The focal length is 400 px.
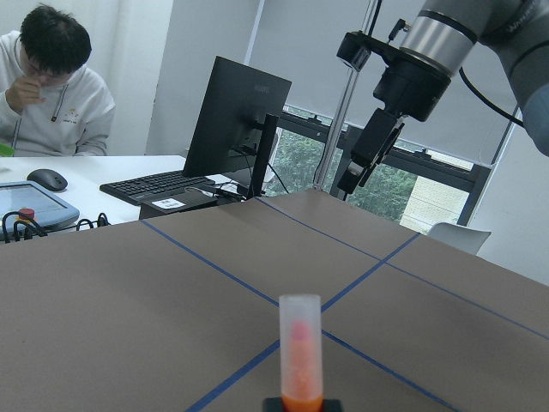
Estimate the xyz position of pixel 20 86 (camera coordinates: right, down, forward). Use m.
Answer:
(-0.782, -0.373, 1.218)

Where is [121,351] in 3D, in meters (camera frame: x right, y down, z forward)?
(-0.175, 0.164, 0.455)

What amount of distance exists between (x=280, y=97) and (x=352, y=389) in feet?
3.474

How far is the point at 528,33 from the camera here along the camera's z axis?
0.452m

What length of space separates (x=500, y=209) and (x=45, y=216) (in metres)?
2.237

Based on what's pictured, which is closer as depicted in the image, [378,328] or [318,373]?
[318,373]

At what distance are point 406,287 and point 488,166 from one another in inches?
66.67

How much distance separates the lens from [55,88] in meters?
1.398

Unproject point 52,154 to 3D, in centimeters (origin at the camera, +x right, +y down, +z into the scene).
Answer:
(-81.8, -19.8, 146.7)

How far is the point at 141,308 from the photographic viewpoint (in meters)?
0.538

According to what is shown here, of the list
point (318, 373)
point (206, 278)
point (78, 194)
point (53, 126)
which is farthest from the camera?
point (53, 126)

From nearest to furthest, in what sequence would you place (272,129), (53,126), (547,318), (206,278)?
(206,278) → (547,318) → (272,129) → (53,126)

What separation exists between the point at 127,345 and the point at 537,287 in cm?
108.0

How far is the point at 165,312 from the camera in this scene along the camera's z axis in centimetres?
54.4

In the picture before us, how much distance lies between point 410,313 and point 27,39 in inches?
48.05

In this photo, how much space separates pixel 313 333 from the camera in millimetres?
154

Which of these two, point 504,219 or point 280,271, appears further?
point 504,219

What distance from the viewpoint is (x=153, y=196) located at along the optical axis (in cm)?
119.4

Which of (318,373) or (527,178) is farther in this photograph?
(527,178)

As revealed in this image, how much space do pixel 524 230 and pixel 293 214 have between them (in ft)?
5.585

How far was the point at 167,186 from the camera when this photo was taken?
1.312 m

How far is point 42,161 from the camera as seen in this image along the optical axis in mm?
1258

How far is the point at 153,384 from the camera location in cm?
42.4
